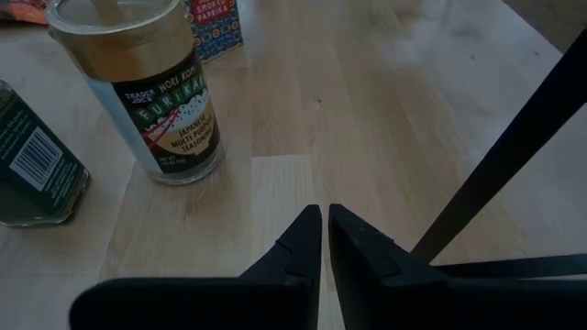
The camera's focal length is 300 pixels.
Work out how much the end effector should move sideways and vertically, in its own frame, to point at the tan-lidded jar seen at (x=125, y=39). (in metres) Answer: 0.086 metres to the left, 0.062 metres up
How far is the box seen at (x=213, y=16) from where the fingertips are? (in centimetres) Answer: 25.3 centimetres
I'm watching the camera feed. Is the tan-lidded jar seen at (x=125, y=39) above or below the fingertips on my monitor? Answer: above
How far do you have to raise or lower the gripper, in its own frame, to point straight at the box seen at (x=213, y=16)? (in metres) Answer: 0.089 metres up
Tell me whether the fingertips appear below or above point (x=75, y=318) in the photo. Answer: above
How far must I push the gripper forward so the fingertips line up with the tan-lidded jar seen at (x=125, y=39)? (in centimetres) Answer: 4.6 centimetres
